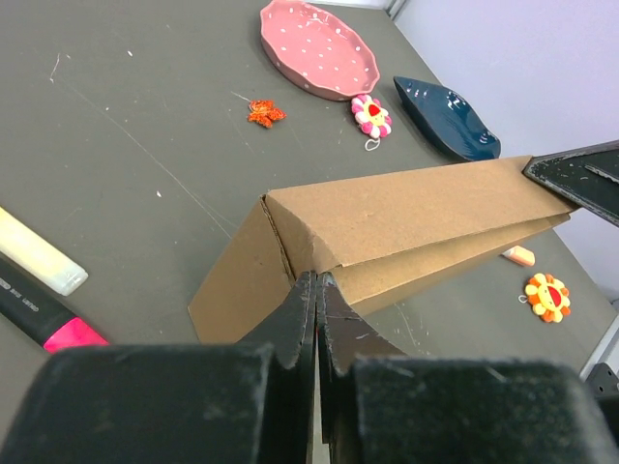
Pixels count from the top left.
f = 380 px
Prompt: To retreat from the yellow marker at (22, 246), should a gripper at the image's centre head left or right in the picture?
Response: right

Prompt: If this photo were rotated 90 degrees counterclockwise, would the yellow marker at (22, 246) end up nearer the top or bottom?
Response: bottom

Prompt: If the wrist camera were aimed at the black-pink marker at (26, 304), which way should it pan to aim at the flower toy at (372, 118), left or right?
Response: right

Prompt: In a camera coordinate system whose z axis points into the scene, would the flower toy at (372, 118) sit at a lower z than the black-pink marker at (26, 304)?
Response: no

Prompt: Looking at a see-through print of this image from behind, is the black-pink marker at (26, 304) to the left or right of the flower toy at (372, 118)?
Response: right

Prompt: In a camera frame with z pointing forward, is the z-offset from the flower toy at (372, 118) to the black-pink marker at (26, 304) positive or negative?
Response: negative

